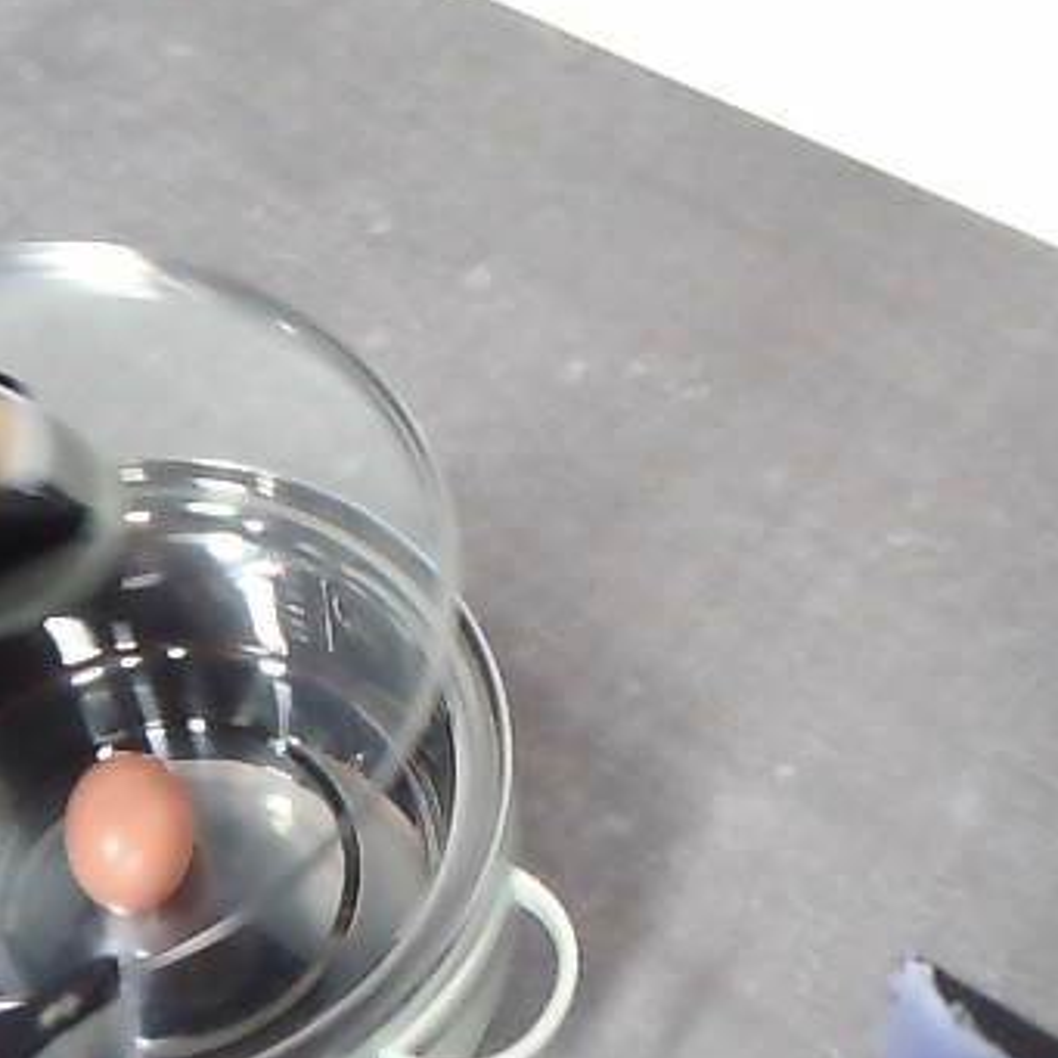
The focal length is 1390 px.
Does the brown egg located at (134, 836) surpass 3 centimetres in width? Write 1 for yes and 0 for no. 1
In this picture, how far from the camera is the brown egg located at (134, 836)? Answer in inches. ~18.1 inches
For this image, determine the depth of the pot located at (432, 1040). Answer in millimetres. ~411 millimetres
